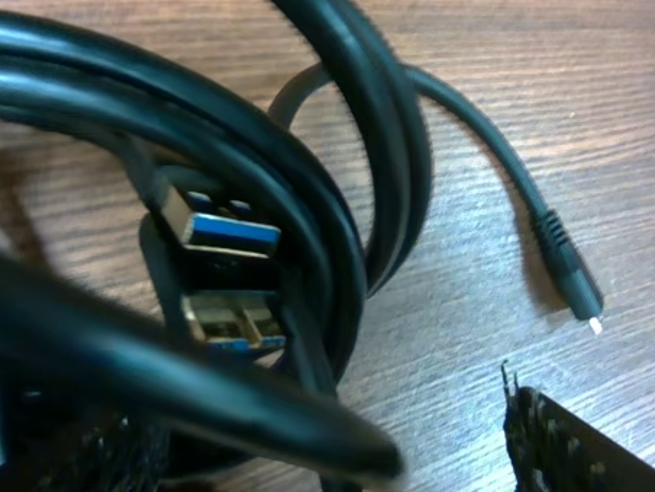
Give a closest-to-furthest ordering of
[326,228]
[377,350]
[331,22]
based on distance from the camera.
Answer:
[331,22] < [326,228] < [377,350]

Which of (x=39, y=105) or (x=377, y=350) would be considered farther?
(x=377, y=350)

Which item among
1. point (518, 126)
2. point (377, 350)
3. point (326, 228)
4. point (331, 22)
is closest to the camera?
point (331, 22)

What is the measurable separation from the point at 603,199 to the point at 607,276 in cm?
3.0

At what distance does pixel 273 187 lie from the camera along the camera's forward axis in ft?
0.274

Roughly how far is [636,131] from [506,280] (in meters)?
0.091

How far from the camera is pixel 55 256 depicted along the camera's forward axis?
109 millimetres

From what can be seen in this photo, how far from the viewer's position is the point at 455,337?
0.495ft

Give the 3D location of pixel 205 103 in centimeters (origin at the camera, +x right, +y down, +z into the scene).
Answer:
(-2.0, -2.3, 7.8)

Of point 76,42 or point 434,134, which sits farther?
point 434,134

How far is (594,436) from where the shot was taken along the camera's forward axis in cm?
6.9

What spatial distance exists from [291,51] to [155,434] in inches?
3.98

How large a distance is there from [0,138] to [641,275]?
21.9cm

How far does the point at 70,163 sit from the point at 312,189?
63 millimetres

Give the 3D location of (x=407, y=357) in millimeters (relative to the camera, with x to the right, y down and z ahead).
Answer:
(25, 34, 144)

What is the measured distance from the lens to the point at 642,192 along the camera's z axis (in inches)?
7.31

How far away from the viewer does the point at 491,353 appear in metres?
0.156

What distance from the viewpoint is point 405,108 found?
0.246 feet

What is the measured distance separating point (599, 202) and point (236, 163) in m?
0.153

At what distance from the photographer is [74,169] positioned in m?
0.111

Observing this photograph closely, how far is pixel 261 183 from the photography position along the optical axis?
0.083 metres

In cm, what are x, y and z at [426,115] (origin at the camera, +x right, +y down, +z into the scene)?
(3.1, -4.1, 14.6)
